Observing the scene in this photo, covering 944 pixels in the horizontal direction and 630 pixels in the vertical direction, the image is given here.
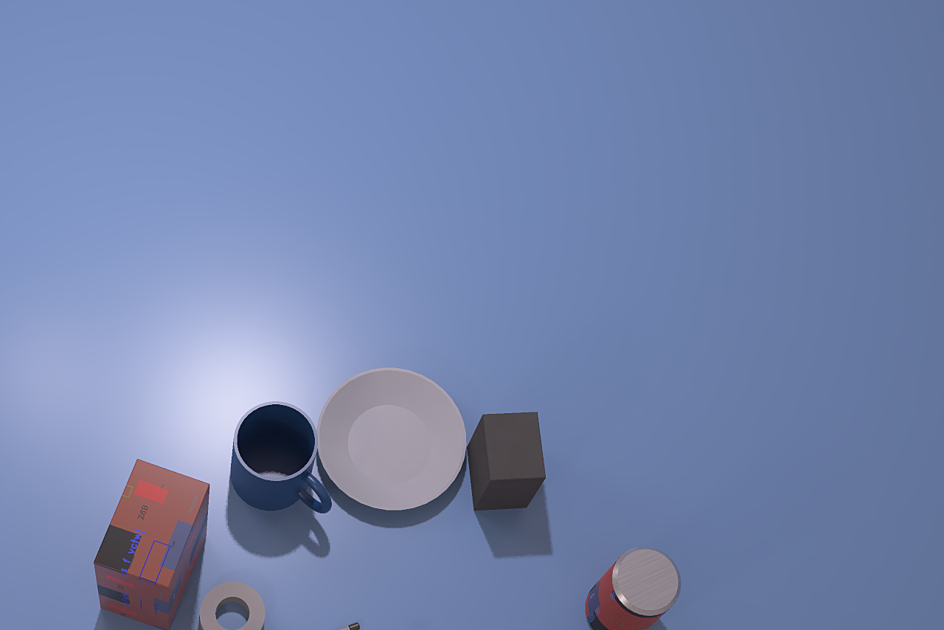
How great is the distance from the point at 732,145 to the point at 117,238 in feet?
2.278

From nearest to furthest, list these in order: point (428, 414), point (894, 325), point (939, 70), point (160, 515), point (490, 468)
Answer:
1. point (160, 515)
2. point (490, 468)
3. point (428, 414)
4. point (894, 325)
5. point (939, 70)

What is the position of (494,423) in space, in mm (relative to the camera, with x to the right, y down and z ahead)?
(22, 105, 1629)

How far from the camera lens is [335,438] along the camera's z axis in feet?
5.542

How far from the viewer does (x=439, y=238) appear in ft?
5.943

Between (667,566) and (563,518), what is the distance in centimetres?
16.2

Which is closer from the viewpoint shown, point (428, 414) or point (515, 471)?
point (515, 471)

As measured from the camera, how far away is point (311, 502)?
164.1 cm

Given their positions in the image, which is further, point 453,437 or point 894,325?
point 894,325

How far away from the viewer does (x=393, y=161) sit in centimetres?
184.0

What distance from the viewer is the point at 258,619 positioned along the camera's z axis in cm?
159.7

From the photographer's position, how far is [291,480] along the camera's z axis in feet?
5.203

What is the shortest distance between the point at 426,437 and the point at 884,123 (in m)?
0.680

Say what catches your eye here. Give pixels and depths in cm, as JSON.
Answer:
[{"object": "box", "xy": [152, 544], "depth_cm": 146.1}, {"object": "plate", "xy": [391, 439], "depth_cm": 170.7}]

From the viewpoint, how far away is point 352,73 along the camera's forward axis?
6.156 ft

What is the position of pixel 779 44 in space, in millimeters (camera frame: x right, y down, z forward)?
(362, -318, 1987)

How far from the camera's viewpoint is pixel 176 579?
1493 mm

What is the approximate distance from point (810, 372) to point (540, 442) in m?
0.359
